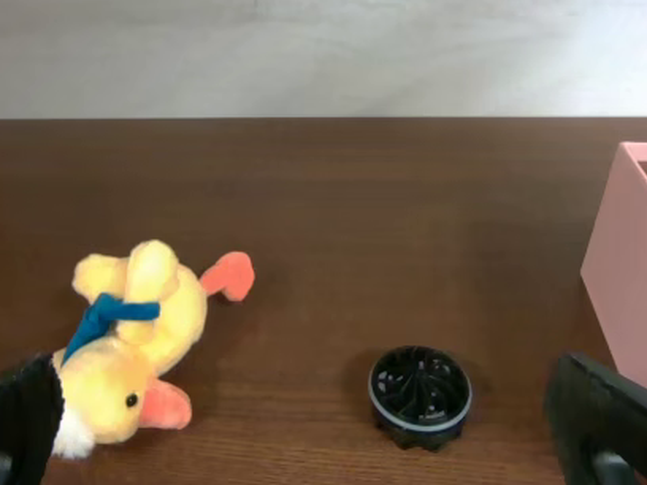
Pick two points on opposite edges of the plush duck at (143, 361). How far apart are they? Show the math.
True span ≈ 9.7 cm
Endpoints: (125, 440), (170, 249)
Apparent span = √((170 - 125)² + (440 - 249)²) = 196 px
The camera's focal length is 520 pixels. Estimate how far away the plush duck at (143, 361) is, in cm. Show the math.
Depth = focal length × true span / apparent span = 520 × 9.7 / 196 = 25.7 cm
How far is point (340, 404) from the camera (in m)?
0.284
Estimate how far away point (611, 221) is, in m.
0.316
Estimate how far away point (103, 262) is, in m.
0.306
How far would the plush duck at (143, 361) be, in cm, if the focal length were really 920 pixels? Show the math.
Depth = focal length × true span / apparent span = 920 × 9.7 / 196 = 45.5 cm
